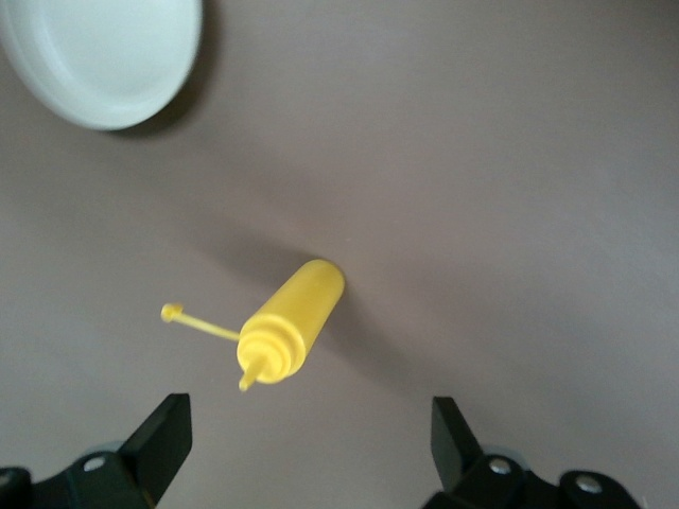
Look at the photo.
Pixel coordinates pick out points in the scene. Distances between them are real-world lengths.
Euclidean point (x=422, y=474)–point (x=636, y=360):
234 mm
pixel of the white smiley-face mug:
not visible
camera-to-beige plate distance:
386 mm
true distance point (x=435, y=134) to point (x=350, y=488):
386 mm
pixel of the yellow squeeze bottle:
(x=291, y=317)
